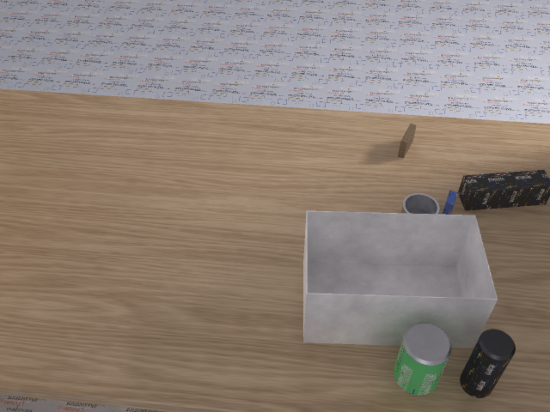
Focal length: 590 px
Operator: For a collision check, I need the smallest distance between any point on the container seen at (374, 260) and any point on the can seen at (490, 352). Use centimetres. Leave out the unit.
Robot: 4
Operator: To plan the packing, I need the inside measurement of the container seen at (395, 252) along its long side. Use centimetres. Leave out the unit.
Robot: 29
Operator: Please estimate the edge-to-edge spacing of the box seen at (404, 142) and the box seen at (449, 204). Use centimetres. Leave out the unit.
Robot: 17
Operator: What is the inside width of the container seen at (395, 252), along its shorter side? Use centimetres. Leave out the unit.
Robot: 17
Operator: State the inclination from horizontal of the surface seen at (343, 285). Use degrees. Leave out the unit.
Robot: 0
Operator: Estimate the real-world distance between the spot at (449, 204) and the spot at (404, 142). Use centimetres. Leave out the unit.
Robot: 20
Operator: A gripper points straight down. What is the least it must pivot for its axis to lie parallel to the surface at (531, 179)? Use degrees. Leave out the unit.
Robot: 90
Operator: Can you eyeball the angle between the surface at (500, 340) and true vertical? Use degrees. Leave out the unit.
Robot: 90
